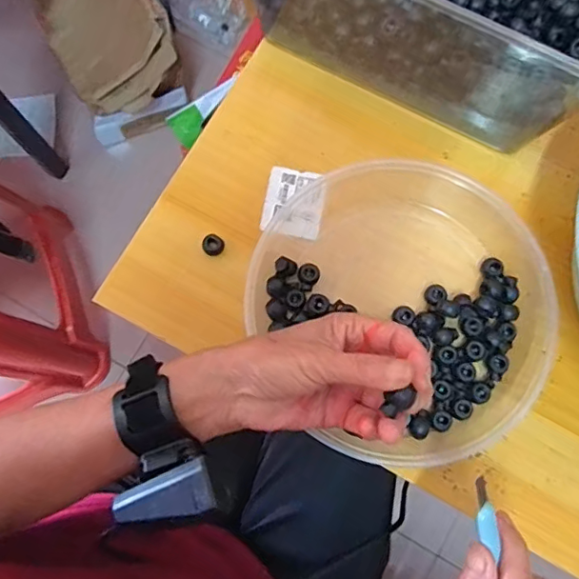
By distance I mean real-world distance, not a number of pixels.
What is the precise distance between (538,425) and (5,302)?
2.773ft

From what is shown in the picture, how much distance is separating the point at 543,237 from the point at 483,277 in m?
0.07

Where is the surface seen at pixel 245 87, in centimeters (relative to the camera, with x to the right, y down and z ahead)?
(-3.9, -17.9, 47.3)

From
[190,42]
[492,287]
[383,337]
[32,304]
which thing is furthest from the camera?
[190,42]

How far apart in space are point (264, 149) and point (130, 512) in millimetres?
302

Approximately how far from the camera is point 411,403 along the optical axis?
28.4 cm

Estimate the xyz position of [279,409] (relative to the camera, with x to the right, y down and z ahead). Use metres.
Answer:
(-0.006, 0.070, 0.309)

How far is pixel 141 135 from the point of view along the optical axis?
1.01 m

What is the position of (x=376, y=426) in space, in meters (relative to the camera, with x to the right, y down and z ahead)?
(0.046, 0.072, 0.282)

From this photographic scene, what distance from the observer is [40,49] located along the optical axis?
1072mm

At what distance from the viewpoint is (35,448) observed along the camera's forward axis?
313 mm

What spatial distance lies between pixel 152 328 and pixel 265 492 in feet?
0.56

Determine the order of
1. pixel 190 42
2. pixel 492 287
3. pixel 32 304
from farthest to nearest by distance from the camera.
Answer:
pixel 190 42, pixel 32 304, pixel 492 287

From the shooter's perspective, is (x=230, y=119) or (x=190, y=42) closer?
(x=230, y=119)

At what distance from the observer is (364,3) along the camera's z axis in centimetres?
42.6

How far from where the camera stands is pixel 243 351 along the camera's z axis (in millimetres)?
307

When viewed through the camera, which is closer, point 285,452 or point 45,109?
point 285,452

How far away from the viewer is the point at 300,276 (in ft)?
1.41

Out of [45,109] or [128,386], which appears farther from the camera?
[45,109]

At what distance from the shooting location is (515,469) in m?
0.41

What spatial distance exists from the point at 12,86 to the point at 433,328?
1049 mm

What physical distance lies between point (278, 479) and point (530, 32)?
0.42 m

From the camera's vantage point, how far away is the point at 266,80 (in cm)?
47.9
